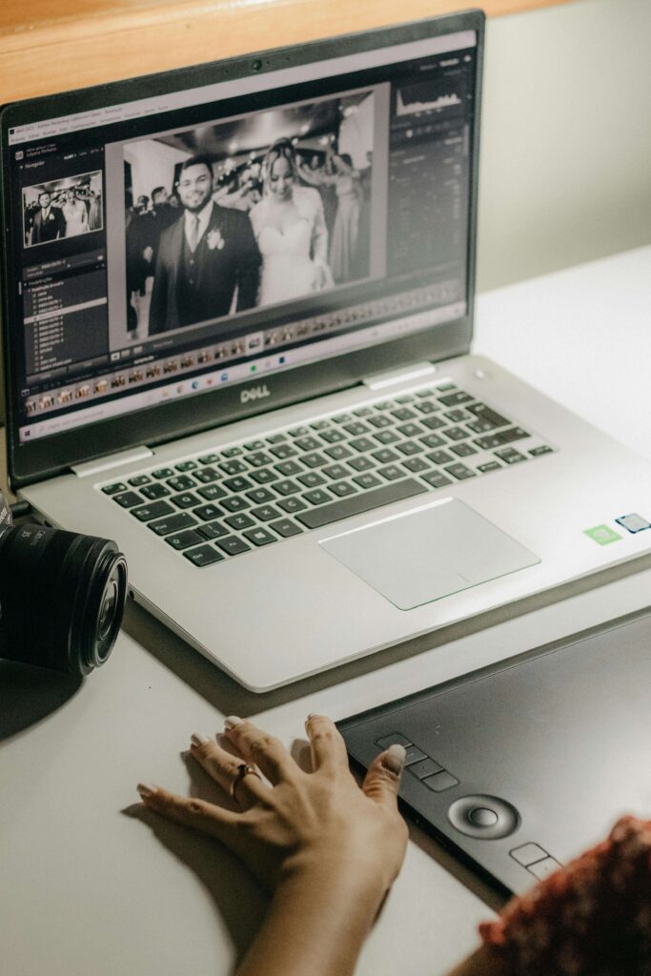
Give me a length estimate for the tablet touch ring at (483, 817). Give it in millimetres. It's 38 millimetres long.
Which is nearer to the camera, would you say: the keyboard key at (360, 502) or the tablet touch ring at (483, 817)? It looks like the tablet touch ring is nearer.
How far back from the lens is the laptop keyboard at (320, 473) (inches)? It's 51.4 inches away.
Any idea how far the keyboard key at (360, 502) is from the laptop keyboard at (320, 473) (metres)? Best guess: 0.042 metres.
